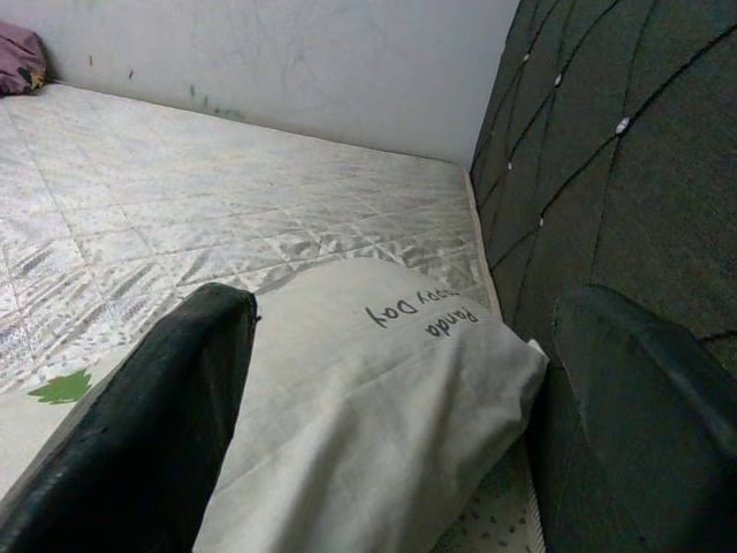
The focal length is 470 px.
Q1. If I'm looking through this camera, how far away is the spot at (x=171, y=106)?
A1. ~132.6cm

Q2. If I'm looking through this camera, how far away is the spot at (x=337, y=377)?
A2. ~36.9cm

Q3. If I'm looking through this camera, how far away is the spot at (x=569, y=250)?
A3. ~52.4cm

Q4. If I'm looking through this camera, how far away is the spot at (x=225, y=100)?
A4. ~130.1cm

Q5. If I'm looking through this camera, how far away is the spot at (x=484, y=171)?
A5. ~106.7cm

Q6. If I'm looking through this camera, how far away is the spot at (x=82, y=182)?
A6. ~88.8cm

